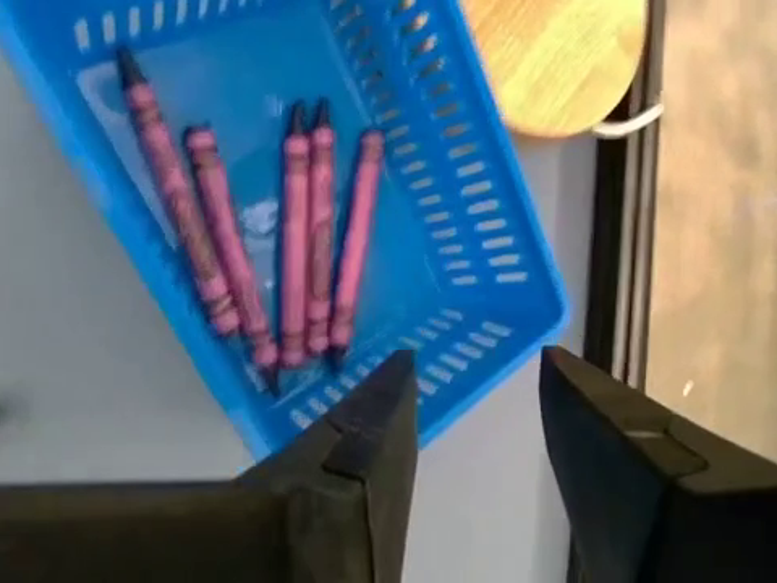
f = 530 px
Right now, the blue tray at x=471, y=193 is ninety-four millimetres from the gripper tips.
